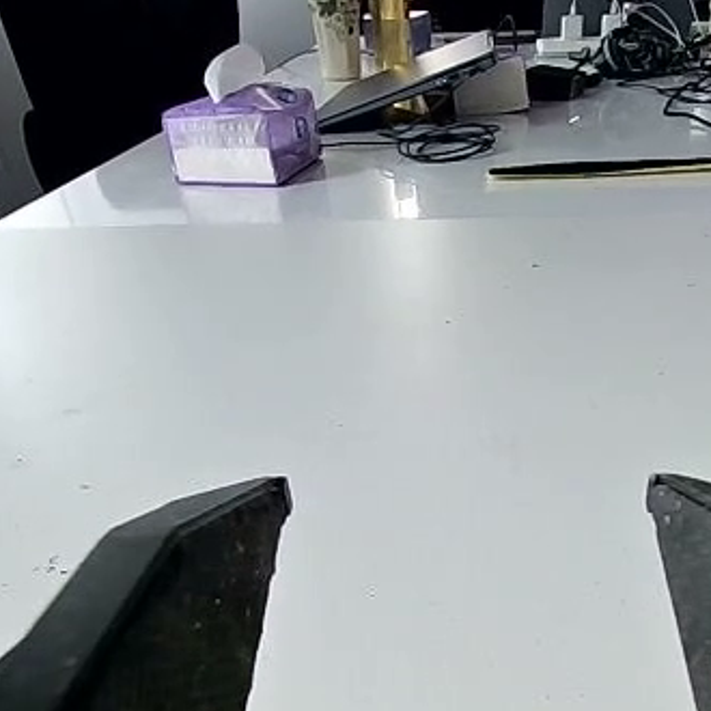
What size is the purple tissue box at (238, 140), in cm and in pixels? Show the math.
True size ≈ 14.6 cm
Opposite edges: (173, 157), (317, 121)
Size in the image = √((317 − 173)² + (157 − 121)²) = 148 px
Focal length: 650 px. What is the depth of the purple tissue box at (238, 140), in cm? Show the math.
Depth = focal length × true size ÷ size in the image = 650 × 14.6 ÷ 148 = 64.1 cm
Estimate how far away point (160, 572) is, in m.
0.07
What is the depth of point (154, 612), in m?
0.06
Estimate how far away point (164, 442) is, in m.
0.29
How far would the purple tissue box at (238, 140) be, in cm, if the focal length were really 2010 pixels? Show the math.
Depth = focal length × true size ÷ size in the image = 2010 × 14.6 ÷ 148 = 198.3 cm
